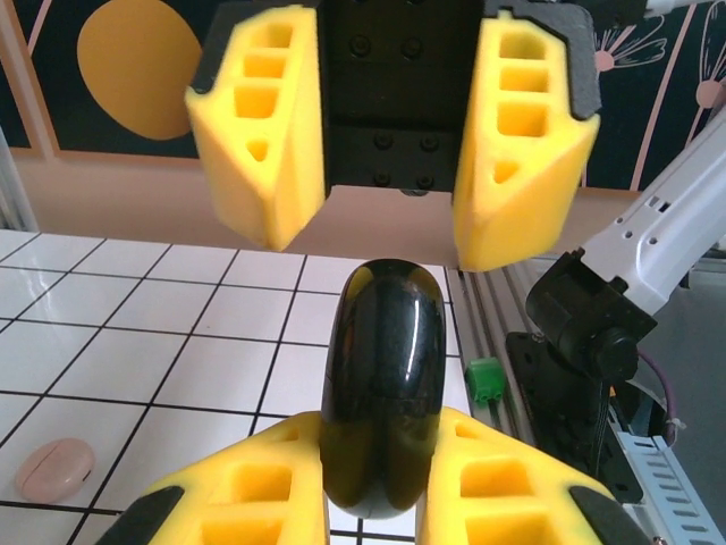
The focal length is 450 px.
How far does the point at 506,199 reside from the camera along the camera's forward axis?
0.085m

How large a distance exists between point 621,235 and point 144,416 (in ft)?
1.411

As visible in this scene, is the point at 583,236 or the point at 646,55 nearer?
the point at 646,55

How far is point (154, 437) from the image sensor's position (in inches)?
15.04

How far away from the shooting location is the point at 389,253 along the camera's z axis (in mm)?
722

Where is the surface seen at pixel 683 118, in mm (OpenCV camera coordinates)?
(434, -210, 597)

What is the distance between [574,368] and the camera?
38.8 cm

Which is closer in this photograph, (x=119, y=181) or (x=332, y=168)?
(x=332, y=168)

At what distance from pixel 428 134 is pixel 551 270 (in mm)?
272

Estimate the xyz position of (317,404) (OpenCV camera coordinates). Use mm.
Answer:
(-41, 122, 424)

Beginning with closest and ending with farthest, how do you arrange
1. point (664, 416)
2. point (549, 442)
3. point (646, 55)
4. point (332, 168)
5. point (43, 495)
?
1. point (332, 168)
2. point (43, 495)
3. point (549, 442)
4. point (664, 416)
5. point (646, 55)

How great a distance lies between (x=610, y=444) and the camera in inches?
15.48

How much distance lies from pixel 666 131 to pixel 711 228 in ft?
1.214

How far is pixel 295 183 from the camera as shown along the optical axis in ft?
0.341

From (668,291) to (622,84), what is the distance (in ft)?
1.219

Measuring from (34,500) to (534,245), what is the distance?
0.395 meters

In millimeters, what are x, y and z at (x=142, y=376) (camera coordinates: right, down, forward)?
(-215, 100, 440)

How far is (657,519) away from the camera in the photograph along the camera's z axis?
345 mm

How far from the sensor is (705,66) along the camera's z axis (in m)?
0.563

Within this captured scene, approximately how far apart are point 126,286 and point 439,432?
0.578 metres

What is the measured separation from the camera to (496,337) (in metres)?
0.525

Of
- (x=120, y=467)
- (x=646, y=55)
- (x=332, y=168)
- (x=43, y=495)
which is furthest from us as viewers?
(x=646, y=55)

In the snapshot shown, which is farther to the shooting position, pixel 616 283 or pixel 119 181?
pixel 119 181
